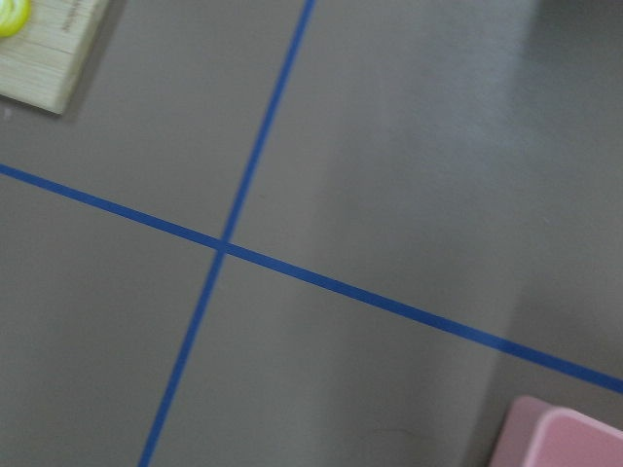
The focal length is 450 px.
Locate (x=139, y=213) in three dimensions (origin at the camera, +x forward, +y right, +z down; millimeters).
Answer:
(450, -173, -18)

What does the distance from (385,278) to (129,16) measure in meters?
0.394

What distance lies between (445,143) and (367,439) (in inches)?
10.34

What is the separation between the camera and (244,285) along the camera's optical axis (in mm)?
416

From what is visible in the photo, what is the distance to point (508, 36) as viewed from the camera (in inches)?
15.87

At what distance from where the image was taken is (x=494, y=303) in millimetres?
372

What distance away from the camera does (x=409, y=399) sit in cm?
37.3

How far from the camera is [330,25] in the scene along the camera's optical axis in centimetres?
44.1

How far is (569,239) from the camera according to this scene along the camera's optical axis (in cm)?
36.7

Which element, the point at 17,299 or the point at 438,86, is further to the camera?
the point at 17,299

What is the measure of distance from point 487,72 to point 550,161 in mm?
97

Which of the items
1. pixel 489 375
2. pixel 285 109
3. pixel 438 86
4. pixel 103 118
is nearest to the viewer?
pixel 489 375

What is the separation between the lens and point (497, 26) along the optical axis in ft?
1.334

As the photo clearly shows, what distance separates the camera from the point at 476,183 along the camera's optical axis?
0.389 meters

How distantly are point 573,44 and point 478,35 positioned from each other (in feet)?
0.264

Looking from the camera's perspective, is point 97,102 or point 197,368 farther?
point 97,102

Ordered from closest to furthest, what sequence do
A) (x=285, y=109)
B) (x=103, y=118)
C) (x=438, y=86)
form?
(x=438, y=86) < (x=285, y=109) < (x=103, y=118)

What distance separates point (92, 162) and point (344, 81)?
0.272 m

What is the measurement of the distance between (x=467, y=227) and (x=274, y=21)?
0.278 m

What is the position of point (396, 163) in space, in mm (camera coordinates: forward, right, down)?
(406, 76, -61)

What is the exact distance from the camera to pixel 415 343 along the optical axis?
1.243 ft

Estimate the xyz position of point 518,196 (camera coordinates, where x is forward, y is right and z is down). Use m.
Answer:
(0.381, 0.174, -0.030)
